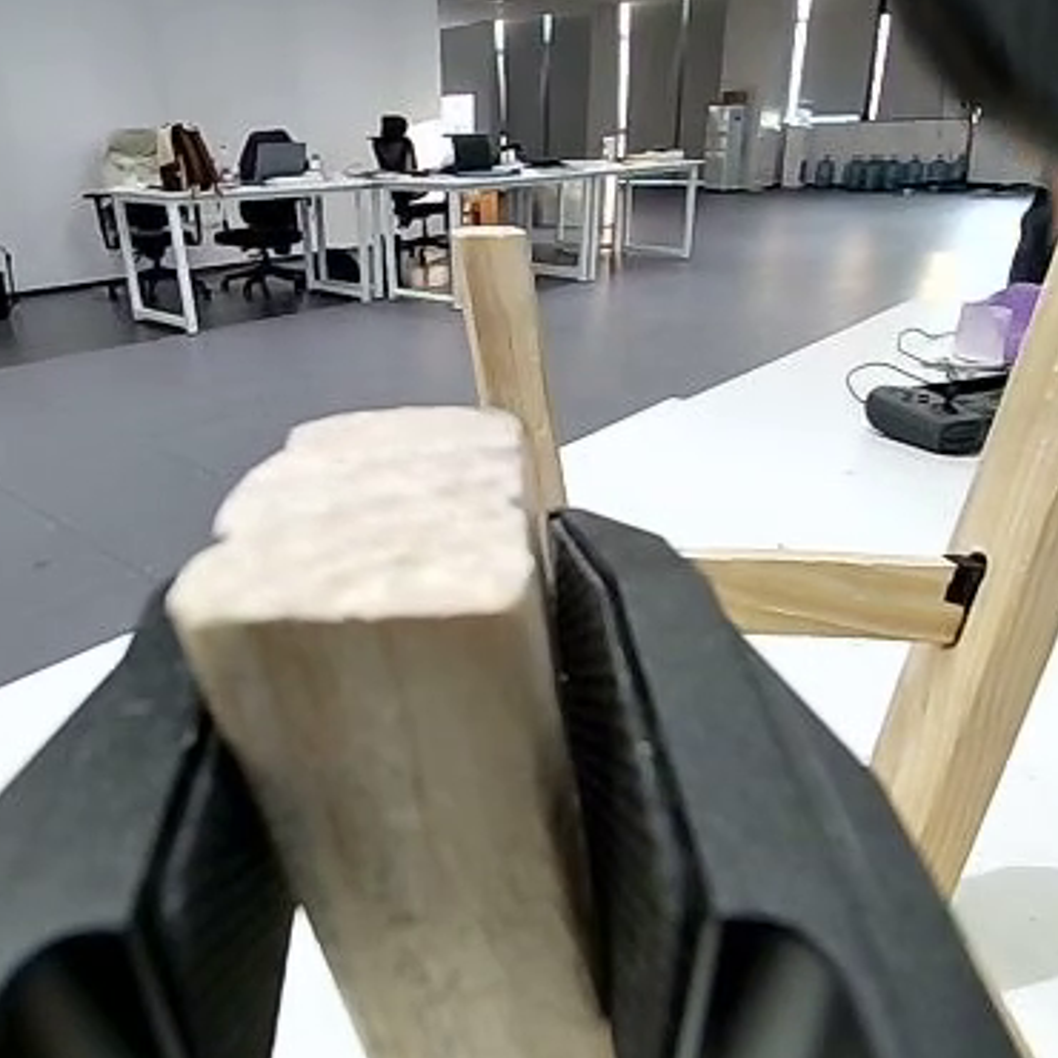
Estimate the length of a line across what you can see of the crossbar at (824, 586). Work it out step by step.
Actual size ≈ 2.1 cm
Edges: (823, 635), (826, 552)
Size in the image = sqrt((826 - 823)^2 + (635 - 552)^2) = 83 px
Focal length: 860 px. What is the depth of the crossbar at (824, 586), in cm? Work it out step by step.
Distance from the camera = focal length * actual size / size in the image = 860 * 2.1 / 83 = 21.8 cm
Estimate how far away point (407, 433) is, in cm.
8.7
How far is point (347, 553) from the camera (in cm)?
6.6
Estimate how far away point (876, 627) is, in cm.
21.5
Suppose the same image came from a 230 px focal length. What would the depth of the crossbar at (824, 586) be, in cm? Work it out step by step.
Distance from the camera = focal length * actual size / size in the image = 230 * 2.1 / 83 = 5.8 cm
